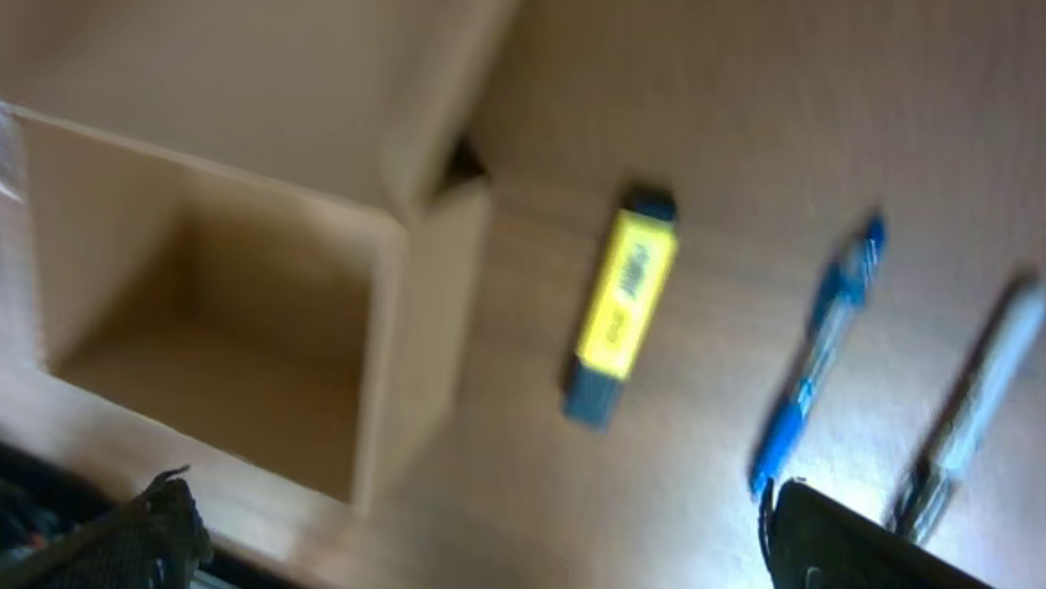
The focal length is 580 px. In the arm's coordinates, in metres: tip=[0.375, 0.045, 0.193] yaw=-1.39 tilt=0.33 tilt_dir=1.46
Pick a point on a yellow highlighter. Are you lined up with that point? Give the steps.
Yellow highlighter: pixel (641, 246)
Going straight down, the gripper lands at: (619, 243)
Offset right in the picture ≈ 0.009 m
Offset up in the picture ≈ -0.001 m
Picture right, in the arm's axes = (cos(yaw), sin(yaw)) = (cos(-1.39), sin(-1.39)) = (0.180, -0.984)
Picture up, in the arm's axes = (-sin(yaw), cos(yaw)) = (0.984, 0.180)
Move = offset right × picture right + offset up × picture up = 0.009 × (0.180, -0.984) + (-0.001) × (0.984, 0.180) = (0.001, -0.009) m
New position = tip + move = (0.375, 0.045) + (0.001, -0.009) = (0.376, 0.036) m
Distance to move = √(0.001² + (-0.009)²) = 0.009 m
Lined up (within 0.02 m)? 0.009 < 0.02, so yes
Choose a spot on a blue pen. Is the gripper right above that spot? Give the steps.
Blue pen: pixel (840, 298)
Going straight down, the gripper lands at: (619, 243)
Offset right in the picture ≈ 0.095 m
Offset up in the picture ≈ -0.019 m
Picture right, in the arm's axes = (cos(yaw), sin(yaw)) = (cos(-1.39), sin(-1.39)) = (0.180, -0.984)
Picture up, in the arm's axes = (-sin(yaw), cos(yaw)) = (0.984, 0.180)
Move = offset right × picture right + offset up × picture up = 0.095 × (0.180, -0.984) + (-0.019) × (0.984, 0.180) = (-0.002, -0.097) m
New position = tip + move = (0.375, 0.045) + (-0.002, -0.097) = (0.373, -0.052) m
Distance to move = √((-0.002)² + (-0.097)²) = 0.097 m
Lined up (within 0.02 m)? 0.097 ≥ 0.02, so no
